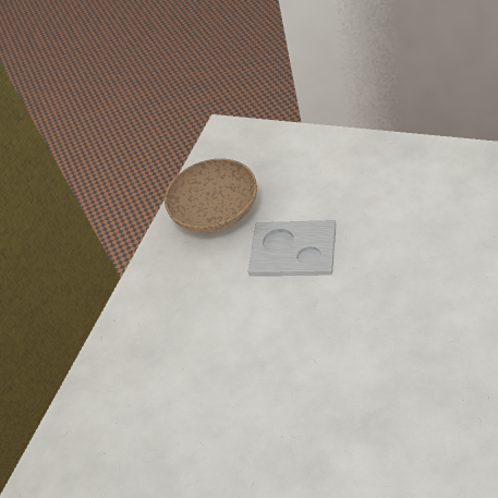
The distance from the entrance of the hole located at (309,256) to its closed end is 0.004 meters.
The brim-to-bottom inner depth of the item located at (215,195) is 0.026 meters.
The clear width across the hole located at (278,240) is 0.035 meters.
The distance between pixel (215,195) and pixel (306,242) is 0.144 meters.
